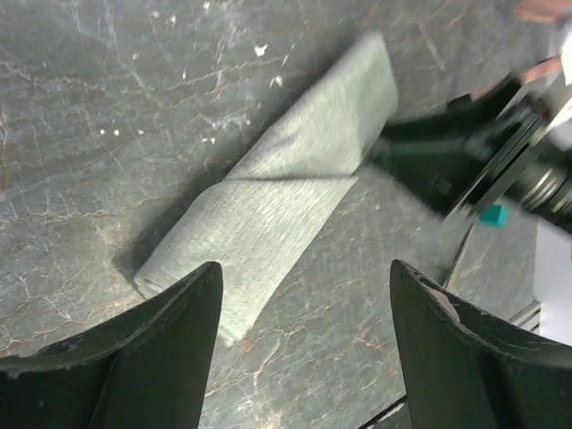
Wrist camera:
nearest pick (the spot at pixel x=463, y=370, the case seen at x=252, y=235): spot at pixel x=463, y=370
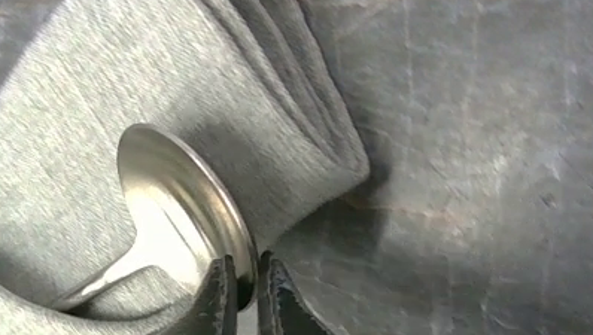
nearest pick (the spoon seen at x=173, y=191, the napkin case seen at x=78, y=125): spoon
